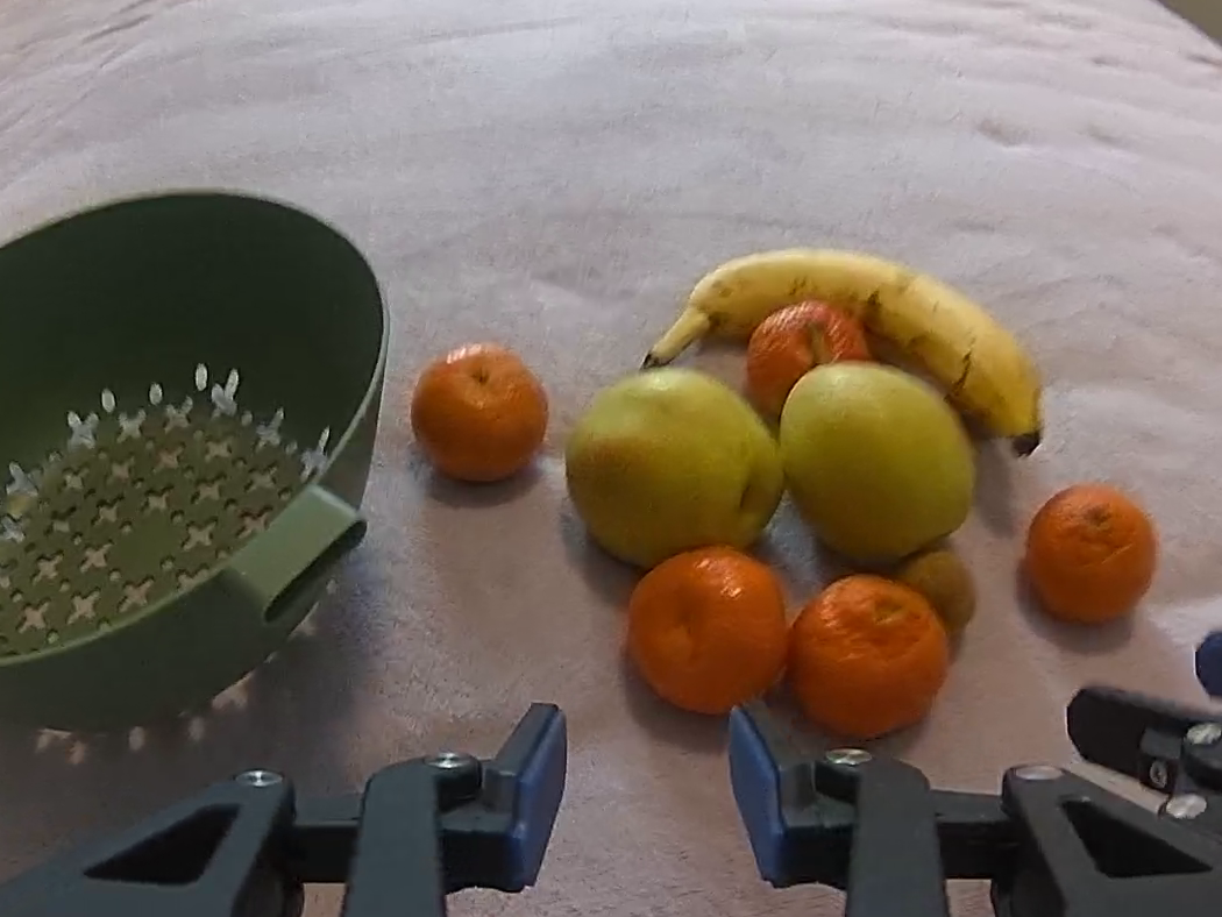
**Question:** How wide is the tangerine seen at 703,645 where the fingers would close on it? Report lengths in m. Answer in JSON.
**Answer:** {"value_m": 0.044}

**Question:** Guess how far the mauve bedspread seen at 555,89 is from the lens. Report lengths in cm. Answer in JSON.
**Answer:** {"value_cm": 50.3}

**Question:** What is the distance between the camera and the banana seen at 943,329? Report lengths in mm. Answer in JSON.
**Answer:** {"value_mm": 302}

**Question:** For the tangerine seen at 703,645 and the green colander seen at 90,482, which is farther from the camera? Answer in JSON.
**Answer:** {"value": "green colander"}

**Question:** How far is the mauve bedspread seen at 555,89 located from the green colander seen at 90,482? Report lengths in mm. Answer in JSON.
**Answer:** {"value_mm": 375}

